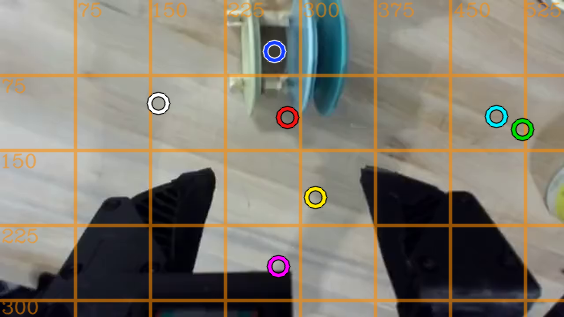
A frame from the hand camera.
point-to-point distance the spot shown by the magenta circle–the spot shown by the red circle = 9 inches
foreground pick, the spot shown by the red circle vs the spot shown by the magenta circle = the spot shown by the red circle
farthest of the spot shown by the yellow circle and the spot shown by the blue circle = the spot shown by the yellow circle
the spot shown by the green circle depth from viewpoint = 16 inches
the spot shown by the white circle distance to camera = 15 inches
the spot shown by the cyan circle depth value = 16 inches
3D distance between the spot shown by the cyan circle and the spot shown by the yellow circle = 10 inches
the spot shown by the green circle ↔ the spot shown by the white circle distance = 18 inches
